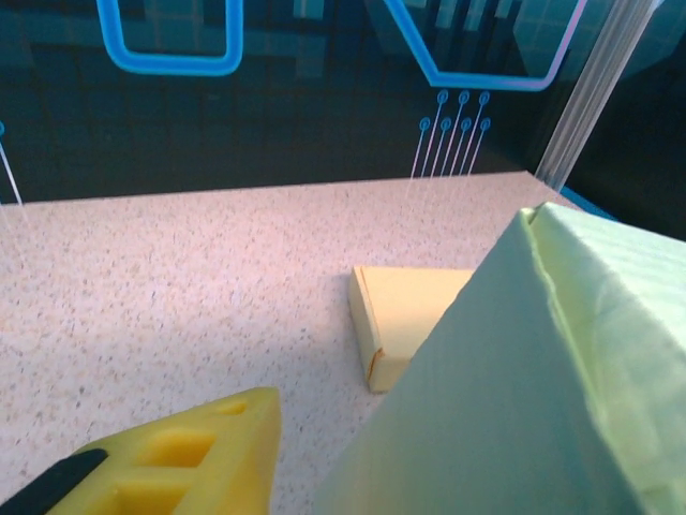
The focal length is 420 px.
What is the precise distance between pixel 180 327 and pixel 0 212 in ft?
0.86

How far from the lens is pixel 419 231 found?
0.53 meters

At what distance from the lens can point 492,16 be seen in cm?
53.6

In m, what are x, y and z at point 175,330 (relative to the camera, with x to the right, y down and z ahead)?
(-0.139, 0.061, 0.345)

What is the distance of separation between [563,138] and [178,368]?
0.68 metres

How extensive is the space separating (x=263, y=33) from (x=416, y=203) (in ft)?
0.94

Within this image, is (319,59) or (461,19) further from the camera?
(461,19)

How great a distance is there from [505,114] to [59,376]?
25.46 inches

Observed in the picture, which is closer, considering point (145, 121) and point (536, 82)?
point (145, 121)

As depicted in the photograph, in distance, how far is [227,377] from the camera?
318mm

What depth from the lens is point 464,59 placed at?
1.829ft

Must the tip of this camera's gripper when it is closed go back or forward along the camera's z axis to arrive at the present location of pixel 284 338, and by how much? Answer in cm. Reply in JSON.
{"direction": "forward", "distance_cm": 26.3}

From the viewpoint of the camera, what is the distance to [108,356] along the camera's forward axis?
1.037 ft

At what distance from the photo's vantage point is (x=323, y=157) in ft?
1.85

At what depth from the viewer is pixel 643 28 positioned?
580 mm

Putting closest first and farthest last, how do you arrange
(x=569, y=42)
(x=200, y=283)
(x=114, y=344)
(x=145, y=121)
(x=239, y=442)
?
(x=239, y=442), (x=114, y=344), (x=200, y=283), (x=145, y=121), (x=569, y=42)

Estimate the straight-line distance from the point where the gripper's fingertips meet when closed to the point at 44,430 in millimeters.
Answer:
271

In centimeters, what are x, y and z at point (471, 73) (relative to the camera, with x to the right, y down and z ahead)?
(17.8, -25.4, 57.5)

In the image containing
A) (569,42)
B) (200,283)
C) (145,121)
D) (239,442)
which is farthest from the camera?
(569,42)

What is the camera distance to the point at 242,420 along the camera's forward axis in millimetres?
74

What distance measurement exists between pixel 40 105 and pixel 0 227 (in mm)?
129

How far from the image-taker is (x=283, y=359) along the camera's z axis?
1.109ft

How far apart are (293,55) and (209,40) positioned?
92mm

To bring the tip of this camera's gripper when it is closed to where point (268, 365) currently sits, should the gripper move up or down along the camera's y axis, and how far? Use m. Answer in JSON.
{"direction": "down", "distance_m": 0.052}

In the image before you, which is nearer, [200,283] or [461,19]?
[200,283]

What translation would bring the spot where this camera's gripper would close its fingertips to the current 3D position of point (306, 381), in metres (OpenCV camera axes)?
(-0.030, 0.063, 0.232)

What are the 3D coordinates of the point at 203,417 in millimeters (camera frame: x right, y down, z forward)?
(-25, 29, 75)
